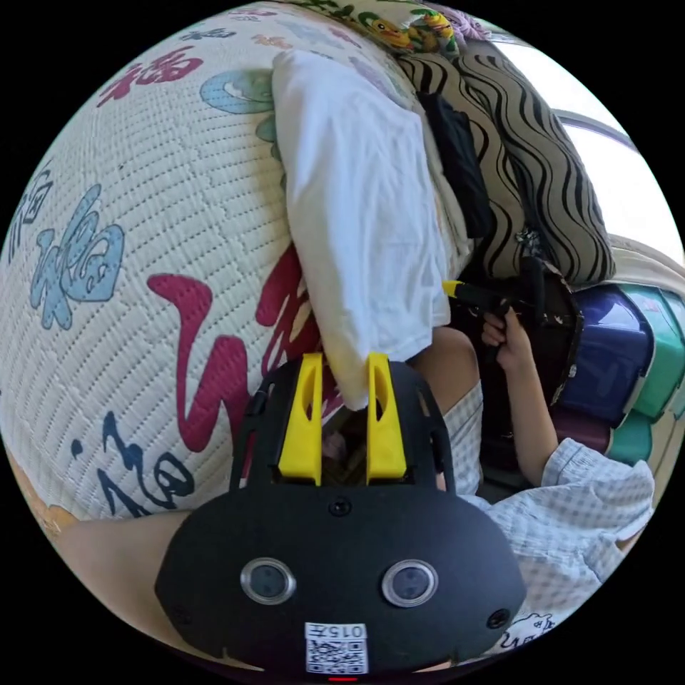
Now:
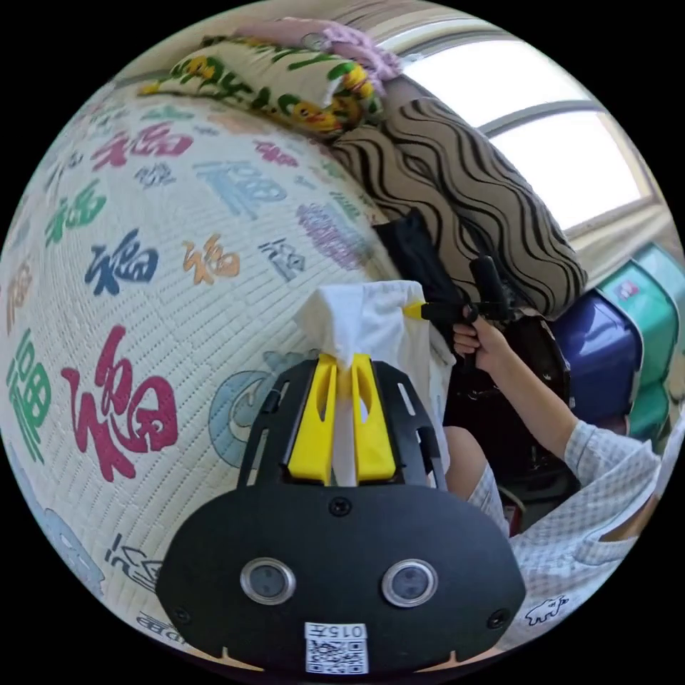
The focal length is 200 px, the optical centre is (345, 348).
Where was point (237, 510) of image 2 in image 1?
on the gripper
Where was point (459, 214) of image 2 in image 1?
[506, 147]
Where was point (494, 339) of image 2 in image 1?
moved
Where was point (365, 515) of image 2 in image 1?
on the gripper
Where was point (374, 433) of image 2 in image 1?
moved
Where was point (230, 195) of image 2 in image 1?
out of view
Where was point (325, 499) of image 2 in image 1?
on the gripper
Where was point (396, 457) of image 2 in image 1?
on the gripper
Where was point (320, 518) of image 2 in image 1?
on the gripper
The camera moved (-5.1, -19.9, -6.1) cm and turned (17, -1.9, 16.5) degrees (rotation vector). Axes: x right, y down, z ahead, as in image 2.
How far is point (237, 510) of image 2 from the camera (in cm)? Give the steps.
In image 1: it moves with the camera, so can't triangulate
Estimated depth ≈ 4.1 cm
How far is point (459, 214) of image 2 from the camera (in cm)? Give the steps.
In image 1: (506, 147)
Lens distortion: too large to triangulate
Estimated depth ≈ 54.8 cm
